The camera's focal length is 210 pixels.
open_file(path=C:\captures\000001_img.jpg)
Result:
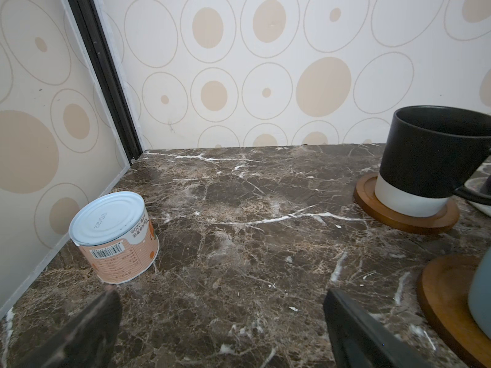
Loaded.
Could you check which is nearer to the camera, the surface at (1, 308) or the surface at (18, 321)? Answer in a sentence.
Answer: Measured from the camera, the closer of the surface at (1, 308) and the surface at (18, 321) is the surface at (18, 321).
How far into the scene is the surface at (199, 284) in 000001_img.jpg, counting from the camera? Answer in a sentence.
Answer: Along the camera's viewing axis, the surface at (199, 284) in 000001_img.jpg is 21.4 cm out.
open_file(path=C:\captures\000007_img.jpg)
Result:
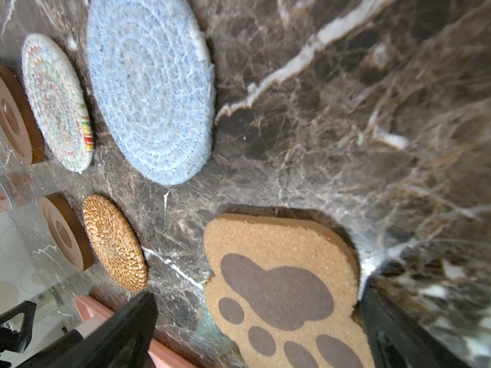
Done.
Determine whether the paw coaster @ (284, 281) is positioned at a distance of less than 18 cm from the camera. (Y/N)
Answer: Y
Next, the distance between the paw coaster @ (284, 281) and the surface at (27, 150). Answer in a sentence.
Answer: A straight line from the paw coaster @ (284, 281) to the surface at (27, 150) would be 33.1 cm long.
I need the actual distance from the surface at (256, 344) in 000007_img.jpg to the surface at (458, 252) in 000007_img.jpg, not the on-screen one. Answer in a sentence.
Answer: The vector from the surface at (256, 344) in 000007_img.jpg to the surface at (458, 252) in 000007_img.jpg has a length of 12.5 cm.
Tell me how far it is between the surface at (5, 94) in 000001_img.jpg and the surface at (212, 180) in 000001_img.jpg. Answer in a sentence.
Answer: The actual distance between the surface at (5, 94) in 000001_img.jpg and the surface at (212, 180) in 000001_img.jpg is close to 29.7 cm.
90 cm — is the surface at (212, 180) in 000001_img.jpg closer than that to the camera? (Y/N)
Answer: Y
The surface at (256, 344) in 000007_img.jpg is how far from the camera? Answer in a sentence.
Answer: The distance between the lens and the surface at (256, 344) in 000007_img.jpg is 14.2 cm.
